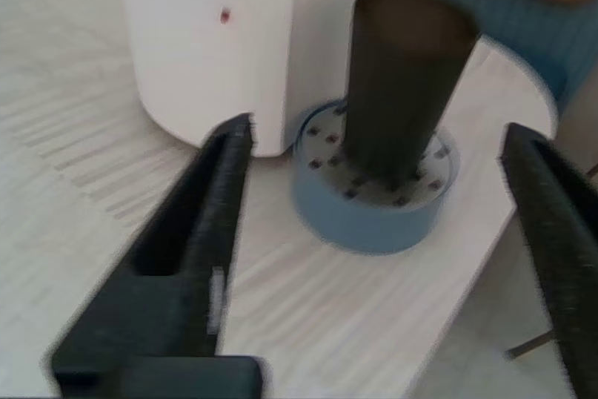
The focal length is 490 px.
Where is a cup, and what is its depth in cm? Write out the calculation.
Location: (404, 83)
Edge pixels: (349, 63), (445, 108)
Size in the image = sqrt((445 - 349)^2 + (108 - 63)^2) = 106 px
Real size: about 6.4 cm
Depth = focal length * real size / size in the image = 490 * 6.4 / 106 = 29.6 cm
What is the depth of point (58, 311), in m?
0.29
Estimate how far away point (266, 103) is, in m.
0.35
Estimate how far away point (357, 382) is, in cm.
28.1
